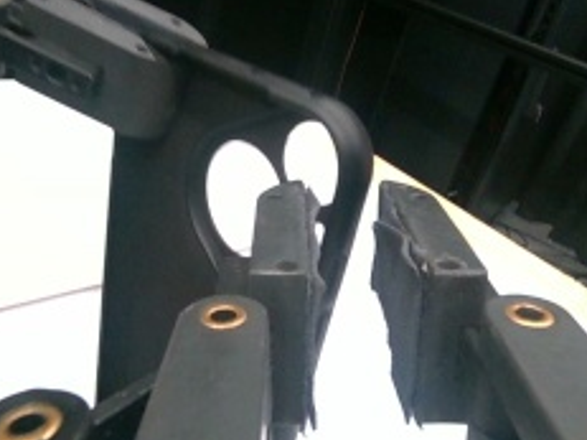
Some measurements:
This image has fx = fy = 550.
Input: How far is the point at <146, 136> from me, looking through this camera?
Output: 14 centimetres.
Input: For this image, determine the depth of the point at <146, 34>.
Output: 14 centimetres.
Input: Estimate how far from the lens the point at <524, 225> is.
Output: 220 centimetres.
Input: closer one? the point at <390, 69> / the point at <364, 319>
Output: The point at <364, 319>.
Input: What's the depth of the point at <313, 13> in this frame?
Output: 141 centimetres.
